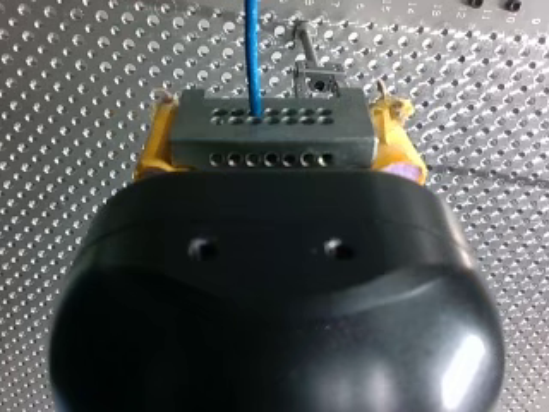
Work out how much farther the surface at column 546, row 277 lies from the camera than the surface at column 64, row 169 does. A rough figure will do. Answer in a sentence.
Seen from the camera, the surface at column 546, row 277 lies further off than the surface at column 64, row 169 by about 91 millimeters.

Give me the range from the camera to the surface at column 489, row 184. A rough figure will do. Answer in a sentence.
By my estimate, the surface at column 489, row 184 is 497 millimeters from the camera.

What's the range from the camera to the surface at column 95, row 52? A rough figure will do. Answer in a sentence.
In camera coordinates, the surface at column 95, row 52 has a depth of 420 millimeters.

Range to the surface at column 525, row 143? A rough figure will do. Answer in a sentence.
The camera's distance to the surface at column 525, row 143 comes out to 474 millimeters.

I want to know how far the surface at column 426, row 91 is from the camera. A rough figure will do. Answer in a sentence.
From where the picture was taken, the surface at column 426, row 91 is about 445 millimeters away.

Measure the straight-line distance from the surface at column 426, row 91 to the surface at column 546, row 277. A rough figure will do. Answer in a sentence.
As the crow flies, the surface at column 426, row 91 to the surface at column 546, row 277 is 265 millimeters.

